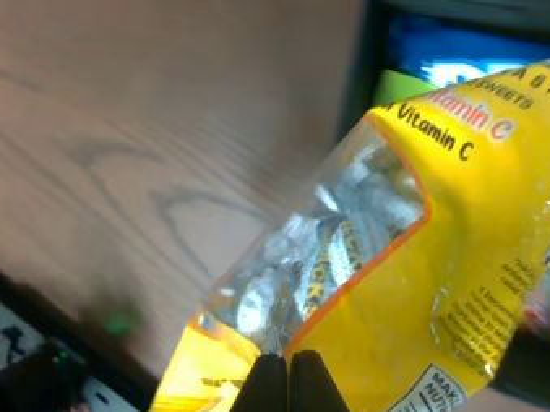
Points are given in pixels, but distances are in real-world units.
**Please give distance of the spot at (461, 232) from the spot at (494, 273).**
12 mm.

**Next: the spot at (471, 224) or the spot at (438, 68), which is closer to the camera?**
The spot at (471, 224).

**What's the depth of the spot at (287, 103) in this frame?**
369 mm.

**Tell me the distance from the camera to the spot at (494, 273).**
121 mm.

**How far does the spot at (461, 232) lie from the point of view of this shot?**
121 mm.

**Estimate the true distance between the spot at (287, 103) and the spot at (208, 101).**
66 mm.

